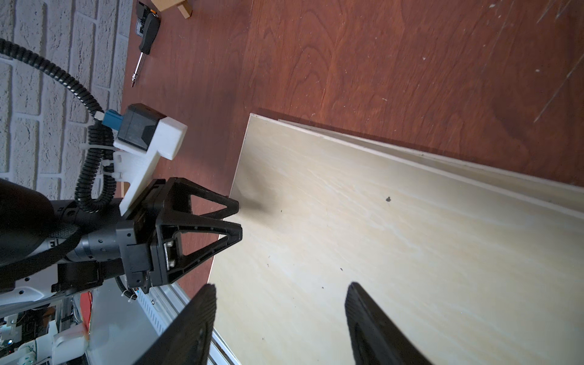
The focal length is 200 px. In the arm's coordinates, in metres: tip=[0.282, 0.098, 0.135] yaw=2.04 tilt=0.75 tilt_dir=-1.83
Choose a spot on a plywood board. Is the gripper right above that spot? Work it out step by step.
Plywood board: pixel (379, 252)
Going straight down, the gripper lands at: (358, 237)
Offset right in the picture ≈ 0.019 m
Offset up in the picture ≈ -0.009 m
Picture right, in the arm's axes = (cos(yaw), sin(yaw)) = (cos(2.04), sin(2.04)) = (-0.452, 0.892)
Picture up, in the arm's axes = (-sin(yaw), cos(yaw)) = (-0.892, -0.452)
Move = offset right · picture right + offset up · picture up = 0.019 · (-0.452, 0.892) + (-0.009) · (-0.892, -0.452) = (-0.001, 0.021) m
Target = tip + move = (0.282, 0.098) + (-0.001, 0.021) = (0.281, 0.119) m
Distance to move = √((-0.001)² + 0.021²) = 0.021 m
Lined up (within 0.02 m)? 0.021 ≥ 0.02, so no
